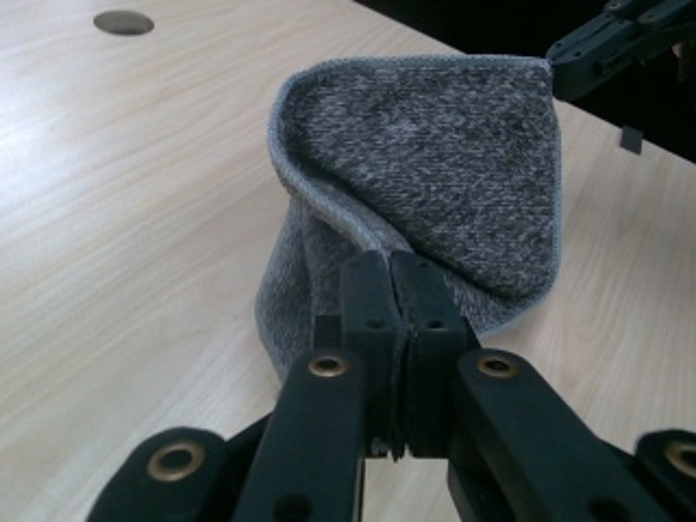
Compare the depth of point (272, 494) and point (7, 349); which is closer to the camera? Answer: Point (272, 494) is in front.
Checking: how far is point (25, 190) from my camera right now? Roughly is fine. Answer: About 27 cm.
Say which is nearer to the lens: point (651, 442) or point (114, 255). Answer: Point (651, 442), by the look of it.
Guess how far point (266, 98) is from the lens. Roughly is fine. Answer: 38 cm or so.
